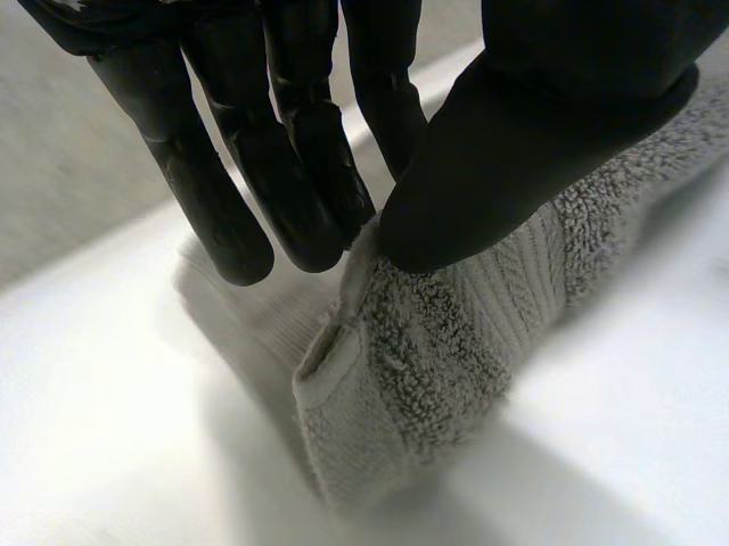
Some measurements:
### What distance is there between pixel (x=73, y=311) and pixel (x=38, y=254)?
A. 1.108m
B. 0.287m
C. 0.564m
B

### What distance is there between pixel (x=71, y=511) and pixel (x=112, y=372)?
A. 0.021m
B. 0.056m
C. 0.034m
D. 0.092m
D

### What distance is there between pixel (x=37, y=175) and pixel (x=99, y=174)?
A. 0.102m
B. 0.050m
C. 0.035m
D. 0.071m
D

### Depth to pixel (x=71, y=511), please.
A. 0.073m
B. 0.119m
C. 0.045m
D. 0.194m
D

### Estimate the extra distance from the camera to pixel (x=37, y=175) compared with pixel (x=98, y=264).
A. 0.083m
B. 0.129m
A

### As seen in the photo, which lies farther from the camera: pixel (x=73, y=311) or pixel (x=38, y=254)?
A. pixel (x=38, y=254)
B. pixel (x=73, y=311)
A

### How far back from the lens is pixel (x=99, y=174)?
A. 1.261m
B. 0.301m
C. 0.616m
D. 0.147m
C

